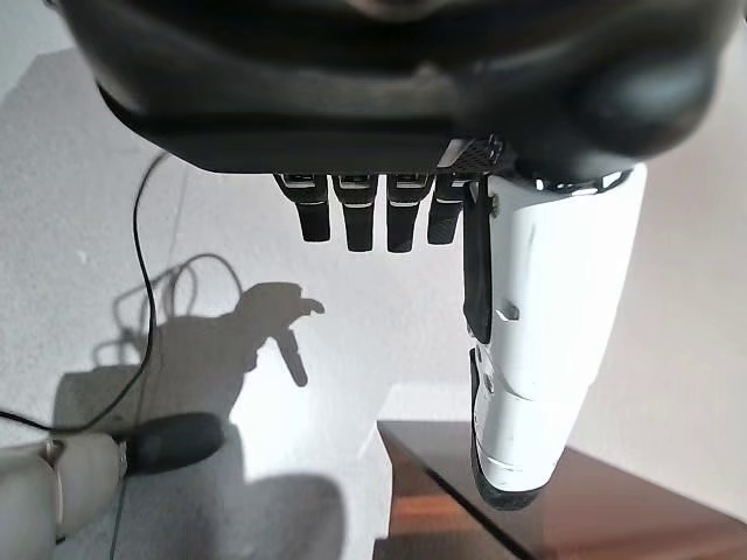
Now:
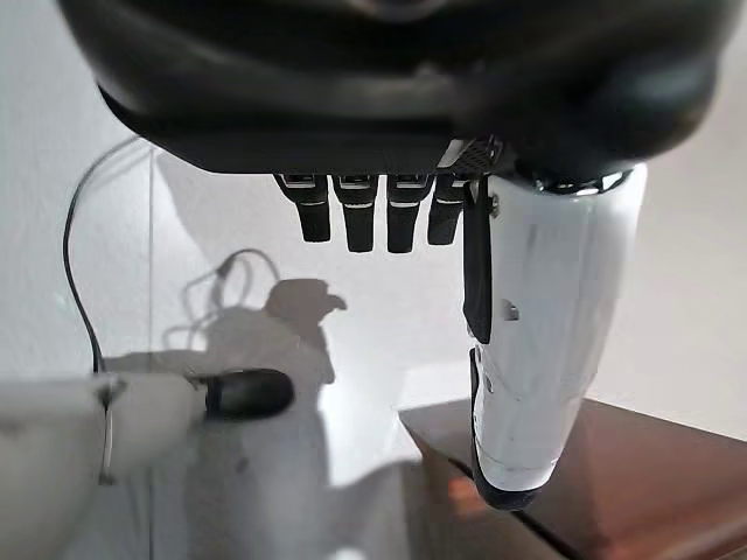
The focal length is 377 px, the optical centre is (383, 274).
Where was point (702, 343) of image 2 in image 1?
[675, 416]
